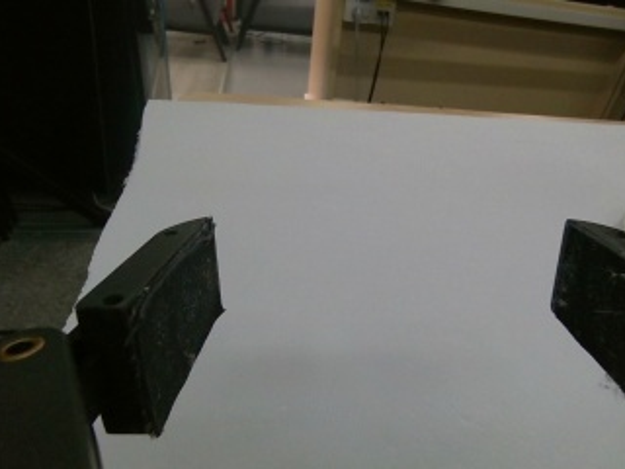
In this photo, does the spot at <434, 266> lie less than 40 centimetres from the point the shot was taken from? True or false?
true

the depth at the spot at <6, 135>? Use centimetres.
121 centimetres from the camera.

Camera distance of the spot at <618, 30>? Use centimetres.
Somewhere near 140 centimetres.

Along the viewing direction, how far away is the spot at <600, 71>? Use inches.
Roughly 58 inches from the viewpoint.

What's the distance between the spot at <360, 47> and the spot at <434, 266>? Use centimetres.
Close to 140 centimetres.

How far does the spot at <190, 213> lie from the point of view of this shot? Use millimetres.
I'd say 240 millimetres.

